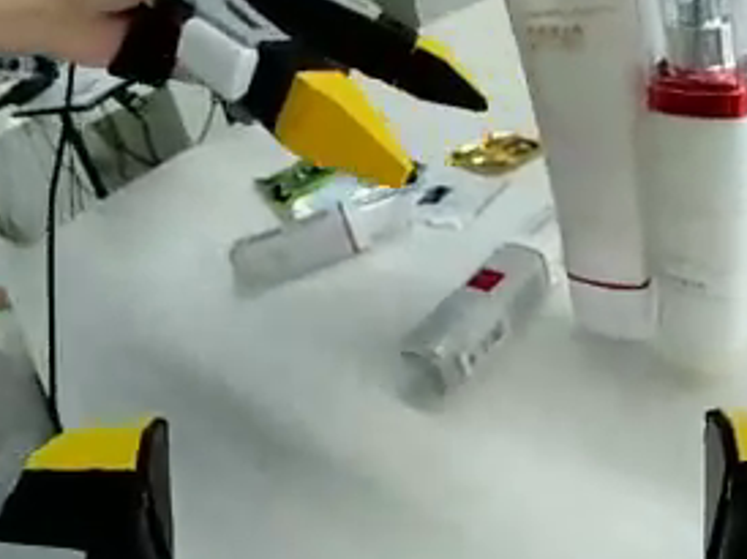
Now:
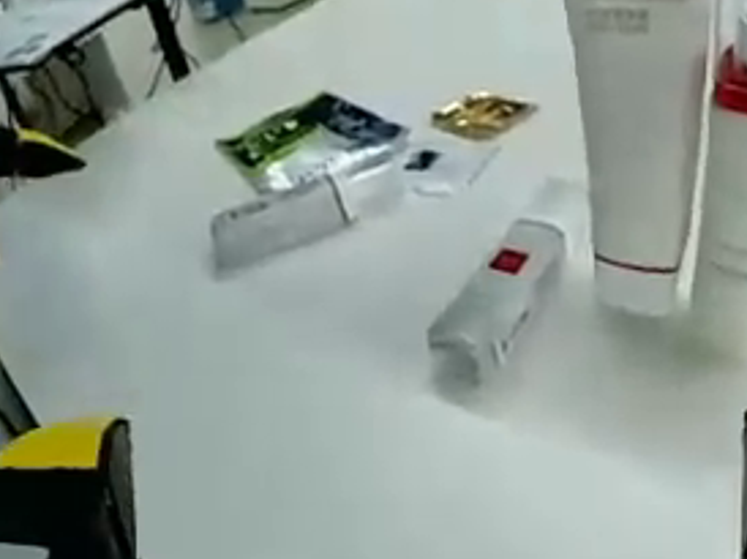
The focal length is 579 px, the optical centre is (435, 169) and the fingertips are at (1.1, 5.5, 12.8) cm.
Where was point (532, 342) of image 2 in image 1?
[509, 359]
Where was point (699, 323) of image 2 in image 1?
[665, 338]
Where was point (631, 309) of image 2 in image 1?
[608, 329]
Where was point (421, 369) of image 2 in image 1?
[399, 381]
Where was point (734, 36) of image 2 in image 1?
[662, 39]
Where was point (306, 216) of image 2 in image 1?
[317, 243]
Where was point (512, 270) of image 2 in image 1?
[487, 288]
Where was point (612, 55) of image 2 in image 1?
[553, 71]
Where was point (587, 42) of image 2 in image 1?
[531, 60]
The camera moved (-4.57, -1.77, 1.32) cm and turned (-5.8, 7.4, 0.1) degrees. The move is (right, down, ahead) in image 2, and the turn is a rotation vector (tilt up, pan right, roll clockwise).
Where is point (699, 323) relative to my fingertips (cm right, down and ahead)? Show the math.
In image 1: (665, 338)
Lens distortion: significant, but it mostly cancels in the depth
Without the rotation = (665, 338) rotated by (5.8, -7.4, -0.1) degrees = (578, 270)
Shift in x = 578 − 699 = -121 px
Pixels from centre = 578 − 435 = 143 px
Depth = (focal length × move right − pixels from centre × move ahead) ÷ shift = (579 × (-4.57) − 143 × 1.32) ÷ (-121) = (-2646.03 − 188.76) ÷ (-121) = -2834.79 ÷ (-121) = 23.4 cm
Right of the camera ≈ 11.8 cm
Down from the camera ≈ 7.0 cm
From the fingertips = (right, down, depth) − fingertips = (11.8, 7.0, 23.4) − (1.1, 5.5, 12.8) = (10.7, 1.5, 10.6) cm
Between the fingers? no
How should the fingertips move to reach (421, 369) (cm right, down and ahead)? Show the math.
In image 1: (399, 381)
Lens distortion: small
Without the rotation = (399, 381) rotated by (5.8, -7.4, -0.1) degrees = (325, 320)
Shift in x = 325 − 421 = -96 px
Pixels from centre = 325 − 435 = -110 px
Depth = (focal length × move right − pixels from centre × move ahead) ÷ shift = (579 × (-4.57) − (-110) × 1.32) ÷ (-96) = (-2646.03 − (-145.2)) ÷ (-96) = -2500.83 ÷ (-96) = 26.1 cm
Right of the camera ≈ -0.7 cm
Down from the camera ≈ 9.4 cm
From the fingertips = (right, down, depth) − fingertips = (-0.7, 9.4, 26.1) − (1.1, 5.5, 12.8) = (-1.8, 3.9, 13.3) cm
Between the fingers? no
